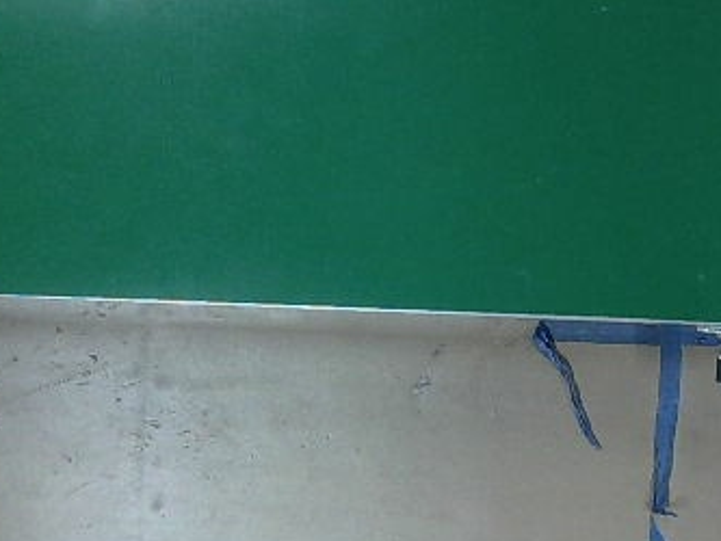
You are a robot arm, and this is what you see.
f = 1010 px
**Guess how far point x=676, y=414 is from the lens.**
45.9 cm

**Guess how far point x=195, y=169 is from the lens.**
42.8 cm

**Guess how far point x=494, y=535 is from the lens.**
47.3 cm

**Guess how far point x=293, y=150 is from the lens.**
42.2 cm

